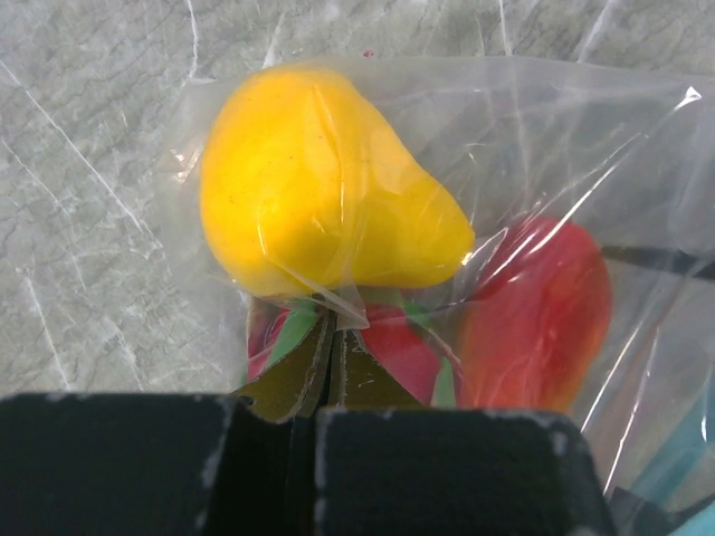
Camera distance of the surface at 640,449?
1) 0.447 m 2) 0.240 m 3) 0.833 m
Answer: 2
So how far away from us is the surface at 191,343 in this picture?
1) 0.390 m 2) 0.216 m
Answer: 2
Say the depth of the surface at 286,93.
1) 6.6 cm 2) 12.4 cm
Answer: 2
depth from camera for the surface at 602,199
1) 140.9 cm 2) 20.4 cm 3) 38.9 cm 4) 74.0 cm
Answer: 2
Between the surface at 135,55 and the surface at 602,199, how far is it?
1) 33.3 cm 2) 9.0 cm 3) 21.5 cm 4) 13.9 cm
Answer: 3
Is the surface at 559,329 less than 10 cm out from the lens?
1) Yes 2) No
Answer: 2
